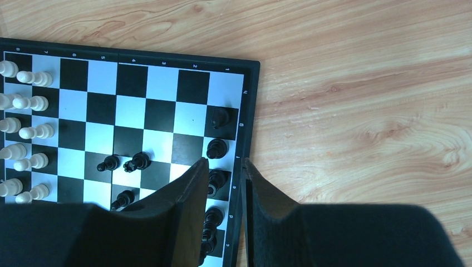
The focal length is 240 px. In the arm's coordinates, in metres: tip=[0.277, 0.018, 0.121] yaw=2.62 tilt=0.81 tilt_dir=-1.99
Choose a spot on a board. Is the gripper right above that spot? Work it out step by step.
Board: pixel (251, 111)
Where the gripper would land: (237, 146)
Offset right in the image ≈ 0.015 m
Offset up in the image ≈ 0.034 m
Image right, in the arm's axes = (cos(yaw), sin(yaw)) = (cos(2.62), sin(2.62)) = (-0.867, 0.498)
Image up, in the arm's axes = (-sin(yaw), cos(yaw)) = (-0.498, -0.867)
Move = offset right × image right + offset up × image up = 0.015 × (-0.867, 0.498) + 0.034 × (-0.498, -0.867) = (-0.030, -0.022) m
New position = tip + move = (0.277, 0.018) + (-0.030, -0.022) = (0.247, -0.004) m
Length of the move = √((-0.030)² + (-0.022)²) = 0.037 m
Lined up (within 0.02 m)? 0.037 ≥ 0.02, so no
